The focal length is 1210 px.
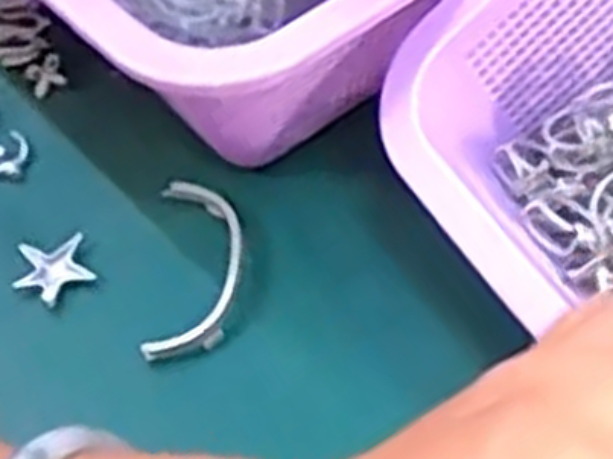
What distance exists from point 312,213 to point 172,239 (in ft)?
0.149

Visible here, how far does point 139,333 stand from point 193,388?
0.076ft

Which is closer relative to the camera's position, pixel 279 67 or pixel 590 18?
pixel 279 67

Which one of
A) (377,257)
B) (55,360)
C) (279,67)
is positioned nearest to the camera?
(279,67)

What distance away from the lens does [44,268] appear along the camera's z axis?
382 millimetres

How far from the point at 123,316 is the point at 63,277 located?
0.025 m

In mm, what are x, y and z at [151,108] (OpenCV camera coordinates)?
(-53, -41, 422)

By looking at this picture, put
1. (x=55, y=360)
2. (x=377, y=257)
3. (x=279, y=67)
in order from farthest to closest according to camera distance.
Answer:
(x=377, y=257) > (x=55, y=360) > (x=279, y=67)

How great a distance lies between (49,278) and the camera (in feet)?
1.252

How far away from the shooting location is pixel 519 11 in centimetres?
35.7

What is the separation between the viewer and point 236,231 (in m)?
0.380

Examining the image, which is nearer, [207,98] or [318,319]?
[207,98]

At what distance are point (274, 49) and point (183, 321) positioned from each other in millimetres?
88

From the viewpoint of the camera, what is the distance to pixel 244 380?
37.2 centimetres

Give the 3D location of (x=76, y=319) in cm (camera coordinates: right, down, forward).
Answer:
(-7.0, 2.8, 37.6)

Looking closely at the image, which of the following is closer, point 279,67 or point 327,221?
point 279,67

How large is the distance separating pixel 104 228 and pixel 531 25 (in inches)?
5.90

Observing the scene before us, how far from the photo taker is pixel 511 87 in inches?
14.51

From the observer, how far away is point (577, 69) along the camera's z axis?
37.6cm

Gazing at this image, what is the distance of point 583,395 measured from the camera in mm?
226

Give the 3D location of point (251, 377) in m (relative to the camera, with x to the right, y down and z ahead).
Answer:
(-0.017, 0.046, 0.373)

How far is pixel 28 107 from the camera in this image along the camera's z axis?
43.2 centimetres

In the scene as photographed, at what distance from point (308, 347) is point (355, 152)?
7.4 cm
